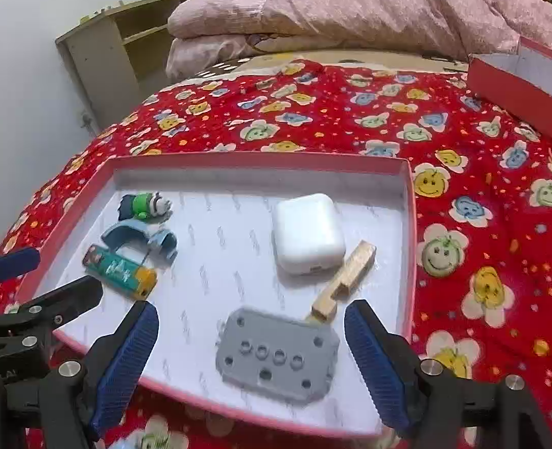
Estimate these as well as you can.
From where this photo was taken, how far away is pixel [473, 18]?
45 centimeters

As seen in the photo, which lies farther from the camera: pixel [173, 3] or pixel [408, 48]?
pixel [173, 3]

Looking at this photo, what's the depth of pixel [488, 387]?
7 centimeters

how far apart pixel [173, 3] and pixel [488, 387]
192 centimeters

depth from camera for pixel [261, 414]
15 centimeters

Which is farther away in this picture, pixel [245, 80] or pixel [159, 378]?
pixel [245, 80]

